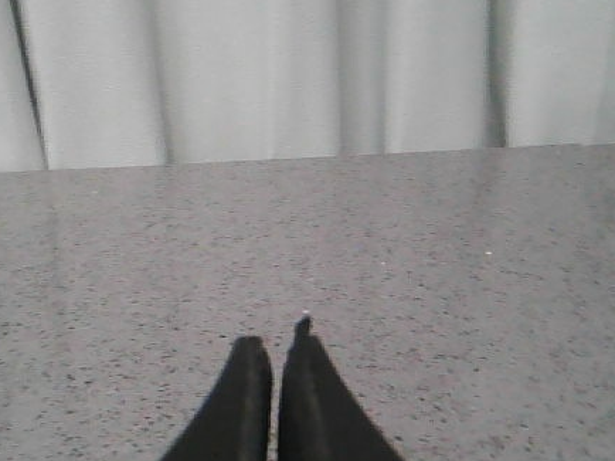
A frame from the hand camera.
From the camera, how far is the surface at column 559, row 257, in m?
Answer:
About 0.461 m.
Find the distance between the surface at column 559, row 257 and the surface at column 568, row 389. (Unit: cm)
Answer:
About 13.5 cm apart.
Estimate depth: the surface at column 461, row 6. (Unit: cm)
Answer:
Its depth is about 59.4 cm.
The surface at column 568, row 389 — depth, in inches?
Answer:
I'd estimate 13.6 in.
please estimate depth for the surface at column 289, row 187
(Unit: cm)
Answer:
Looks like 56.8 cm.
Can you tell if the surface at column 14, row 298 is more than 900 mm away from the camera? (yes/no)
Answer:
no
